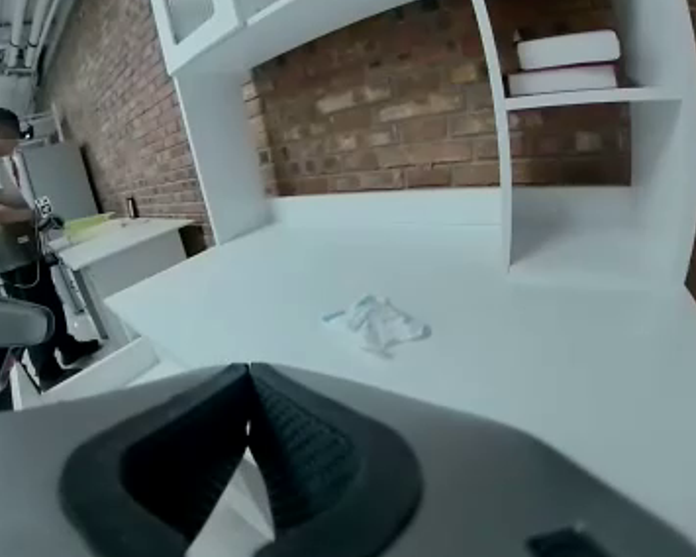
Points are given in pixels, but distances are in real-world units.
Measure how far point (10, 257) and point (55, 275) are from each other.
1.150m

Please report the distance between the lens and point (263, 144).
0.921m

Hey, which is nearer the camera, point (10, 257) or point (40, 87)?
Point (10, 257)

